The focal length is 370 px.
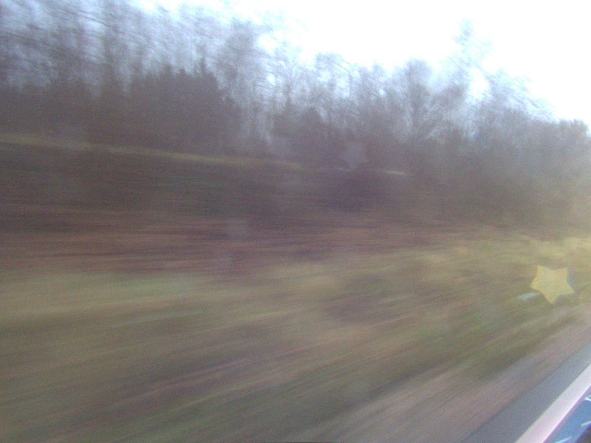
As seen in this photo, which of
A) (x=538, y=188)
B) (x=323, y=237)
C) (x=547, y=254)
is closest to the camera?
(x=323, y=237)

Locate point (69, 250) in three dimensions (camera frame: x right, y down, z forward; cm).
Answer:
(-274, 34, 452)

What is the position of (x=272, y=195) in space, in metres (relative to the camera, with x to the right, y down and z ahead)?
(-0.47, -0.51, 7.49)

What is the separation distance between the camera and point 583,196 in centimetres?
2270

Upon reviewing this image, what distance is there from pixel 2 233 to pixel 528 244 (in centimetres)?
1456

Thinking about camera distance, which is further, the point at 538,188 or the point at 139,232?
the point at 538,188

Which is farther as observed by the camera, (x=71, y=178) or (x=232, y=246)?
(x=232, y=246)

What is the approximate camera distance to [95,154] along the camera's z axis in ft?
17.1

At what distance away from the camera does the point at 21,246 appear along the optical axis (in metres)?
4.29

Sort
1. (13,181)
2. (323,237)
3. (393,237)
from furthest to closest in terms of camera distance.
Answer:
(393,237) > (323,237) > (13,181)

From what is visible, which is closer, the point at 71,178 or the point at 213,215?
the point at 71,178

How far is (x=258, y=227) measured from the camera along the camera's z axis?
22.5ft

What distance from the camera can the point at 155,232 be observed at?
5469 millimetres

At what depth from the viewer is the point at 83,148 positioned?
505 cm

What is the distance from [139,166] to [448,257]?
633 centimetres

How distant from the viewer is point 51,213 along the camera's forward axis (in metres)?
4.73

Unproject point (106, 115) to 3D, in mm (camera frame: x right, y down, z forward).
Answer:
(-2589, -1396, 5060)

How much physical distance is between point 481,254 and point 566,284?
2004 mm

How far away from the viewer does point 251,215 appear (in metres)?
6.99

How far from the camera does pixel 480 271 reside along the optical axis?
8679 millimetres

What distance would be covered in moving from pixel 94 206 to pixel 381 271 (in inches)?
189

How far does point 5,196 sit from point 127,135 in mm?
1638

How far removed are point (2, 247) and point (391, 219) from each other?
8.12m
